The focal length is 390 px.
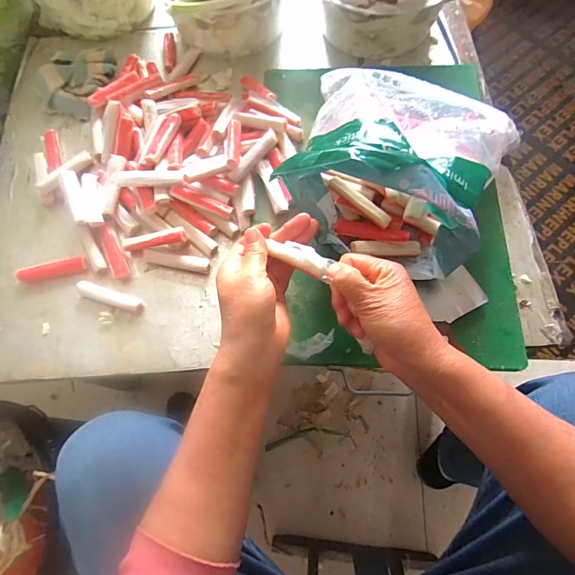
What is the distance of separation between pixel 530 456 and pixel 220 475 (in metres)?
0.250

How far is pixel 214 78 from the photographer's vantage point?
2.069ft

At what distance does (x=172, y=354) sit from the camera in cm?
47.0

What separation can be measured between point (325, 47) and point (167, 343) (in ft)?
1.783

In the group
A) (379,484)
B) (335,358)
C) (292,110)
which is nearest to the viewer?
(335,358)

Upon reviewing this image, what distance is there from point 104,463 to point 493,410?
0.340 m

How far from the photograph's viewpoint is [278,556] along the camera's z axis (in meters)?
0.717

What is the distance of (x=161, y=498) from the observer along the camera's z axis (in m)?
0.319

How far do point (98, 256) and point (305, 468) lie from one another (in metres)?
0.572

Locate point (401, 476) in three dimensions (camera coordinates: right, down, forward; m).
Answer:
(0.229, 0.382, 0.776)

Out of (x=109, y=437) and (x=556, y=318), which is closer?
(x=109, y=437)

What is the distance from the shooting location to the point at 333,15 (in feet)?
1.926

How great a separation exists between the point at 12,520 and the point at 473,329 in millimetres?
617

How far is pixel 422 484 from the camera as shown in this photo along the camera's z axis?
767mm

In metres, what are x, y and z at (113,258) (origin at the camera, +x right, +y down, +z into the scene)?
(-0.230, -0.038, 0.507)

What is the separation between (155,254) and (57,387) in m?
0.575

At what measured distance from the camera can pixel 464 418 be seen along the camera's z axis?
1.074ft

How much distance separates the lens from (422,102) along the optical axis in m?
0.493

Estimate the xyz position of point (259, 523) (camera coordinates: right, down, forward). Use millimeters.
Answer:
(-53, 449, 731)

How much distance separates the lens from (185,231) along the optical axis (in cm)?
51.6

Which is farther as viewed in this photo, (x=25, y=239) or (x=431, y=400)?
(x=25, y=239)

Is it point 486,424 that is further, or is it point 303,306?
point 303,306

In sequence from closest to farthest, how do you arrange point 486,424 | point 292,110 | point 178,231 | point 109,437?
point 486,424, point 109,437, point 178,231, point 292,110
